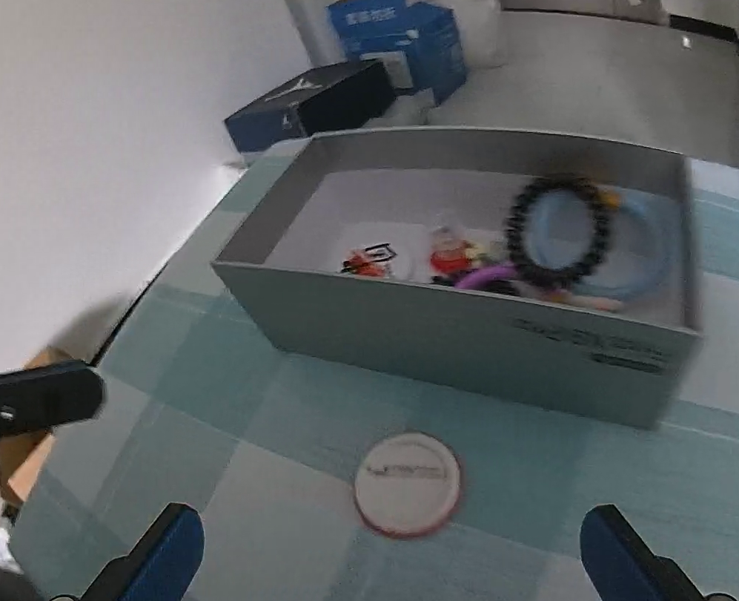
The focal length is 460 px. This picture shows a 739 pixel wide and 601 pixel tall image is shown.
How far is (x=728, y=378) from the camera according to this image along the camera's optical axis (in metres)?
0.144

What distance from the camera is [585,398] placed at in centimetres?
14.7

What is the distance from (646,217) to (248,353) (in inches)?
8.00

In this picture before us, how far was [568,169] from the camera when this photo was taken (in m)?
0.185

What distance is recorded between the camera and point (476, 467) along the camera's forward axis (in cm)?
15.9

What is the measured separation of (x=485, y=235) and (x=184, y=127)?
0.972 m

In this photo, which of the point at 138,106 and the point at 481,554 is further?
the point at 138,106

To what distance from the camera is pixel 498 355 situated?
0.150 m

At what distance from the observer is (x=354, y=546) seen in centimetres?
15.2

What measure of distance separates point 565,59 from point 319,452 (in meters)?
1.709

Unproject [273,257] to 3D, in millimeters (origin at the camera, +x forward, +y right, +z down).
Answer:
(217, -46, -21)

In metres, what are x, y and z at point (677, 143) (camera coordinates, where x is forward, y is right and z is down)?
(0.931, 0.769, -0.439)

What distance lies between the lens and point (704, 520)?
114mm

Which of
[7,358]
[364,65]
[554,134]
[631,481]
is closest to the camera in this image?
[631,481]

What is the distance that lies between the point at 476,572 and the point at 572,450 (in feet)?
0.189

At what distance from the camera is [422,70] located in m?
1.218

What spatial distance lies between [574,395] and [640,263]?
3.25 inches

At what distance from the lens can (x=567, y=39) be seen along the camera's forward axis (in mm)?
1538

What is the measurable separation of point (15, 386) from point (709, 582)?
241 millimetres

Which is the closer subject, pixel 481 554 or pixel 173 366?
pixel 481 554

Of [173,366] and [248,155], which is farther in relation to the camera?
[248,155]

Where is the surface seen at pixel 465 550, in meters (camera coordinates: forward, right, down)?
(0.139, 0.033, 0.086)

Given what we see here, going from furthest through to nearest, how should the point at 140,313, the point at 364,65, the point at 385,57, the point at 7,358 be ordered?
the point at 385,57
the point at 364,65
the point at 7,358
the point at 140,313
